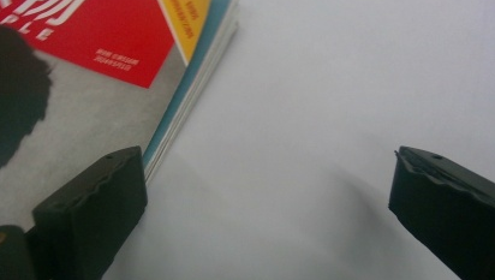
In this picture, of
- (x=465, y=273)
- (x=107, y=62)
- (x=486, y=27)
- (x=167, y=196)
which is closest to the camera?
(x=465, y=273)

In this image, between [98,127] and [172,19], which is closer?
[98,127]

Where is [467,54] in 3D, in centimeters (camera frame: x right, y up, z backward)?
(12.6, 4.9, -14.9)

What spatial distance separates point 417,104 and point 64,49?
173mm

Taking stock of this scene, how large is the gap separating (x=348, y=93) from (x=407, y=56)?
0.048m

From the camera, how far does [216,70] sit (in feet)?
0.412

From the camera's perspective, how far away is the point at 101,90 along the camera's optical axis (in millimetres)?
116

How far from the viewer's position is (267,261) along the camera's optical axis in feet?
0.306

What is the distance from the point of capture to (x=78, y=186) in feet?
0.203

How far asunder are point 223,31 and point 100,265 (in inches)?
4.54

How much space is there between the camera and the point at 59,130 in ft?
0.337

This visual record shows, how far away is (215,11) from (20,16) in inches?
3.74

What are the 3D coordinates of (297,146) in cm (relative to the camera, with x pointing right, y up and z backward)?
(2.2, -0.3, -11.3)

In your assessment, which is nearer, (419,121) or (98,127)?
(98,127)

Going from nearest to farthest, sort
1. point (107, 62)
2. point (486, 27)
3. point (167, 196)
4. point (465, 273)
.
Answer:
point (465, 273) < point (167, 196) < point (107, 62) < point (486, 27)

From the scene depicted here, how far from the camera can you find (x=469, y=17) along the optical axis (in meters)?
0.164

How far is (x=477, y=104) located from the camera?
0.134m

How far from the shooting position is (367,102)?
0.127 metres

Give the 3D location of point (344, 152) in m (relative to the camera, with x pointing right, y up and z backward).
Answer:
(0.042, -0.006, -0.114)

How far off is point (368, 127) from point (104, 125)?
11.6cm

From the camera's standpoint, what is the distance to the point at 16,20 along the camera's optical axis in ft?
0.410

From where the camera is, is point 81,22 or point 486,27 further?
point 486,27

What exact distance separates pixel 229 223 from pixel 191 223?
0.046 feet
